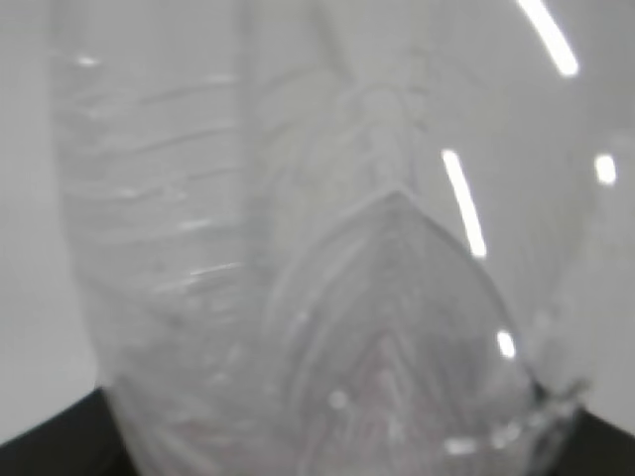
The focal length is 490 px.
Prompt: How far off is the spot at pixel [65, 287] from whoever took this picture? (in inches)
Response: 16.8 in, roughly.

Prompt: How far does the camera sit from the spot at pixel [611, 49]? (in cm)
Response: That's 40.0 cm.

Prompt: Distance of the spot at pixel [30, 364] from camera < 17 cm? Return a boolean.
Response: False

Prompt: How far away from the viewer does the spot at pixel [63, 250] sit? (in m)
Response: Roughly 0.417 m from the viewpoint.

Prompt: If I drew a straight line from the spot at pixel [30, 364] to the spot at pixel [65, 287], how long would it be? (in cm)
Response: About 6.7 cm apart.

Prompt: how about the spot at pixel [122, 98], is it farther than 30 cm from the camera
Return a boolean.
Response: True

